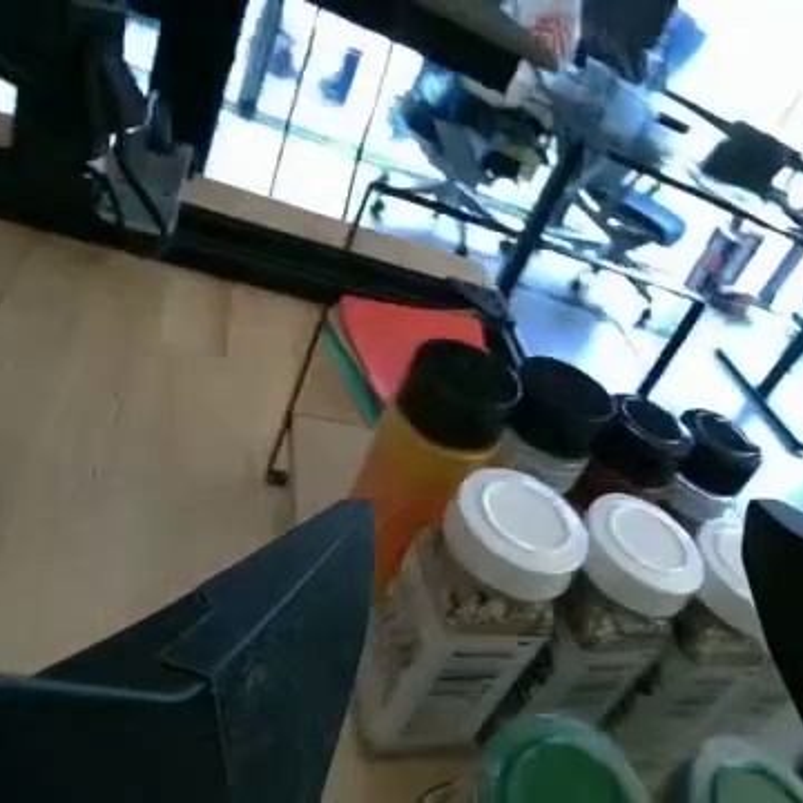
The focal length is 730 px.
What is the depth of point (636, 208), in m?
3.269
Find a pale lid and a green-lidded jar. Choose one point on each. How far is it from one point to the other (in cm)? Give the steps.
Pale lid: pixel (514, 531), depth ≈ 22.0 cm
Green-lidded jar: pixel (554, 761), depth ≈ 16.1 cm
Offset across the image ≈ 4.2 cm
Depth offset = 22.0 - 16.1 = 5.9 cm
Distance = √(offset across the image² + depth offset²) = √(4.2² + 5.9²) = 7.2 cm
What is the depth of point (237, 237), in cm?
58.9
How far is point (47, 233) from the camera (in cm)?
50.5
